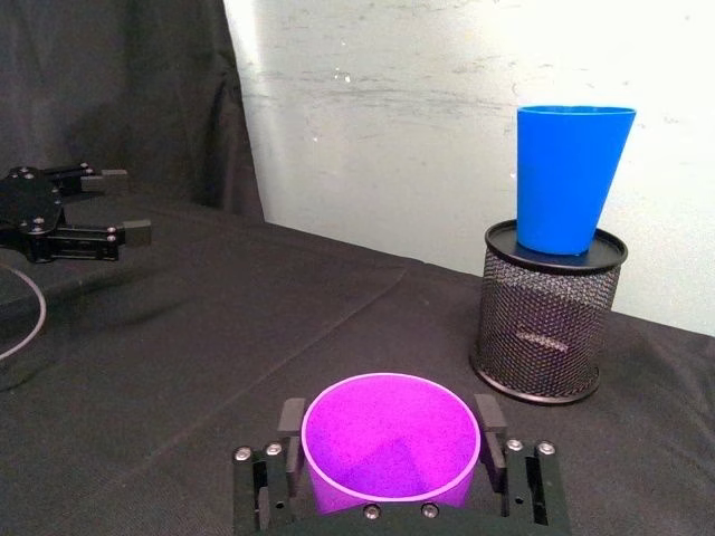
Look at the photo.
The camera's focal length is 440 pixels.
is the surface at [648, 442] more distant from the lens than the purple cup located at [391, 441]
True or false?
True.
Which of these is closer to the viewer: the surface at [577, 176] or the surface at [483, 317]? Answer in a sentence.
Out of the surface at [577, 176] and the surface at [483, 317], closest to the camera is the surface at [577, 176].
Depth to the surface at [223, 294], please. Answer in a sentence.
The surface at [223, 294] has a depth from the camera of 0.429 meters.
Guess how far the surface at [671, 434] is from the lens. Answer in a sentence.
The estimated depth of the surface at [671, 434] from the camera is 0.257 meters.
